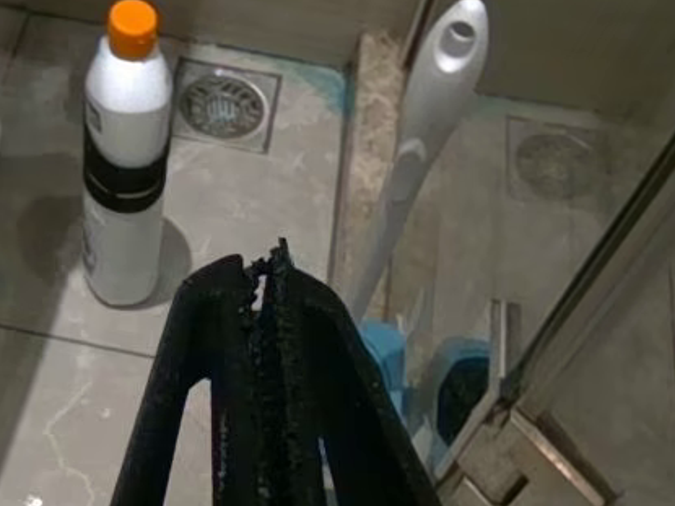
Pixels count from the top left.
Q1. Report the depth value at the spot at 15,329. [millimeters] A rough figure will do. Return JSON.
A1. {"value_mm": 786}

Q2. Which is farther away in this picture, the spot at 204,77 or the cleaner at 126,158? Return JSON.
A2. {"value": "spot at 204,77"}

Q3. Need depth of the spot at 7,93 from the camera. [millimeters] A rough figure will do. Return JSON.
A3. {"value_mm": 916}

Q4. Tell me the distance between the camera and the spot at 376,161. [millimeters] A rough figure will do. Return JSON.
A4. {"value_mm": 908}

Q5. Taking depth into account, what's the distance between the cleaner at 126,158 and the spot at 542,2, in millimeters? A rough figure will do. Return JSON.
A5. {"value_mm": 393}

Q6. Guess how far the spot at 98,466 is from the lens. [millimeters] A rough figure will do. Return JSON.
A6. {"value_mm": 742}

